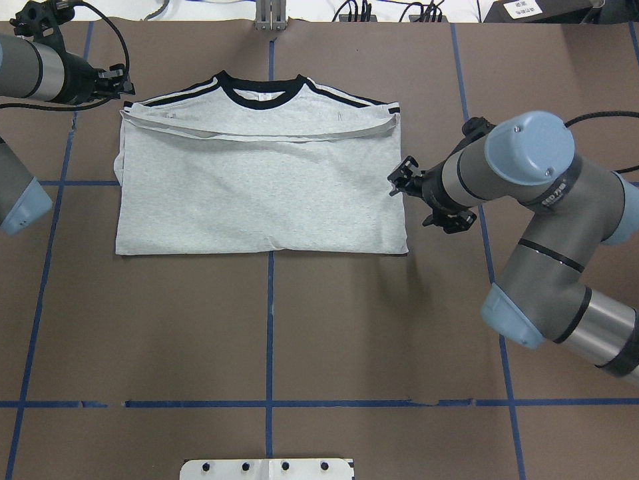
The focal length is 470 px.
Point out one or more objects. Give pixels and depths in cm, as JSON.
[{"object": "aluminium frame post", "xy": [271, 15], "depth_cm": 99.1}]
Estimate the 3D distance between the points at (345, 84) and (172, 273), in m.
0.530
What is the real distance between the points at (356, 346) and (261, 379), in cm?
16.8
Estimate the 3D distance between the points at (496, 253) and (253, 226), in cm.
44.8
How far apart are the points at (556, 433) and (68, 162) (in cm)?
98.8
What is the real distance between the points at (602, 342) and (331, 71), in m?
0.717
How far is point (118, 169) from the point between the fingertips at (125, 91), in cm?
14.8
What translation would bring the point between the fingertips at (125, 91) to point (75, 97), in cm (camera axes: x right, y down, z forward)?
-2.3, 5.6, -14.7
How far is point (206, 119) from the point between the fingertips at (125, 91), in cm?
16.8
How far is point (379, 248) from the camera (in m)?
0.848
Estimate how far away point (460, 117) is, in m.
0.960
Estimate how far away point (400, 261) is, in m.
0.849
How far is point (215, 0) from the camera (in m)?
1.202
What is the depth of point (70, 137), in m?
0.932
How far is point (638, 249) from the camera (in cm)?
86.0
